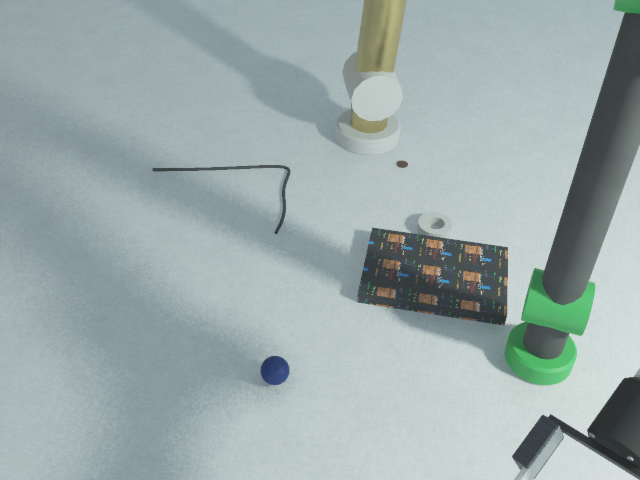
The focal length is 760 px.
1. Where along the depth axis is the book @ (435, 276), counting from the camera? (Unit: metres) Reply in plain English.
Approximately 1.173 metres.
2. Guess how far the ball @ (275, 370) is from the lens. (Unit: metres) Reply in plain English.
Roughly 1.014 metres from the viewpoint.
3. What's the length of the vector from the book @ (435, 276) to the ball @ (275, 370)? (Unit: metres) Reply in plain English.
Straight line: 0.310 metres.
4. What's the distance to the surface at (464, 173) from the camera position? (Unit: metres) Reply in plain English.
Its depth is about 1.411 metres.
